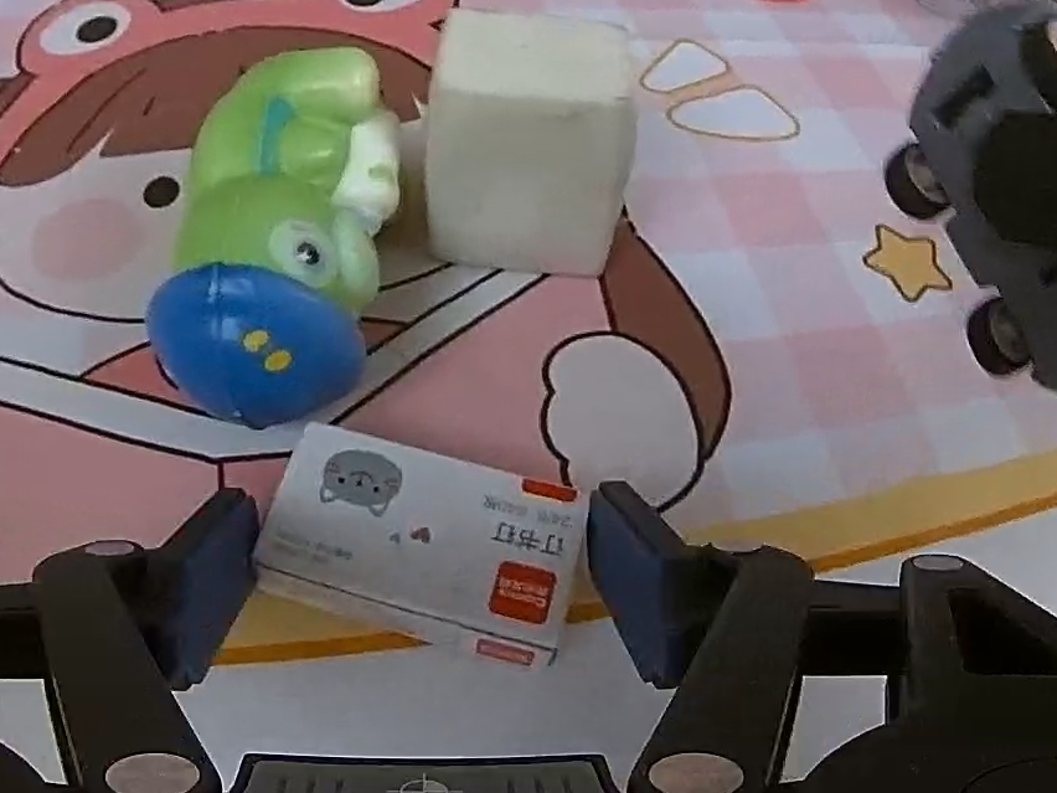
Q: Looking at the gripper camera image, is the cardboard box seen at (419, 542) wider than 47 mm? True or false?
A: false
Q: Check this for me: is the cube seen at (530, 128) narrower than 56 mm? True or false?
A: true
Q: The cardboard box seen at (419, 542) won't move. To reach it, does the cube seen at (530, 128) go up or down in the image?
A: down
